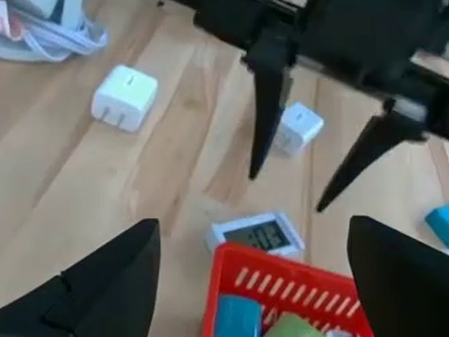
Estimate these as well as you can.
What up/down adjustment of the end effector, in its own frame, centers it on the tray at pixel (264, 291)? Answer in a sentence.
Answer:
You'd move 9.9 cm down.
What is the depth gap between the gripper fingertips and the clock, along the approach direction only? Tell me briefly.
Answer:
17.2 cm in the pointing direction.
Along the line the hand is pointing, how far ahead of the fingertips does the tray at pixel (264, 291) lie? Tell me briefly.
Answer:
Close to 11.2 cm.
